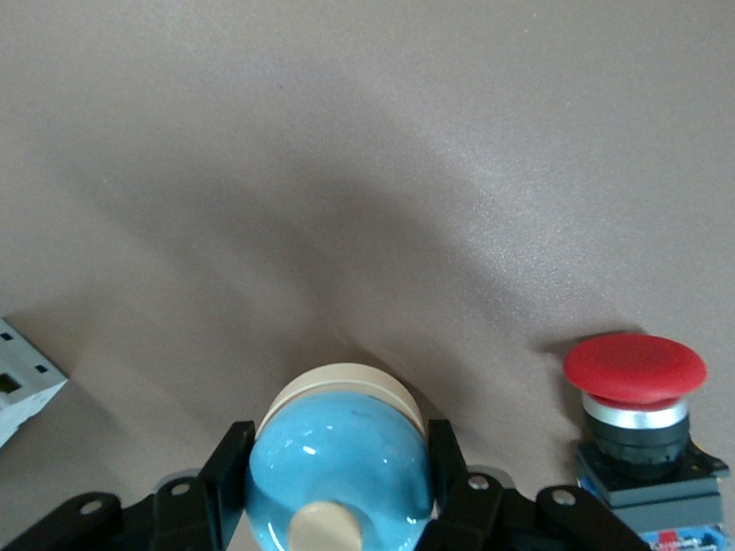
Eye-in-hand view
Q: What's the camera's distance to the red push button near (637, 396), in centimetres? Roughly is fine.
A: 12 cm
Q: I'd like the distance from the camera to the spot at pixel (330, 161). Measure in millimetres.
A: 150 mm
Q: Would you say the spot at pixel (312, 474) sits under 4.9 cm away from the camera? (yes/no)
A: no
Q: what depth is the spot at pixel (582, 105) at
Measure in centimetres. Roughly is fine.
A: 14 cm
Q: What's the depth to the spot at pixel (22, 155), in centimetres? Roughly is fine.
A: 16 cm
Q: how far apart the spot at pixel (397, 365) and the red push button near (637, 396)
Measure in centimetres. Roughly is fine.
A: 7 cm
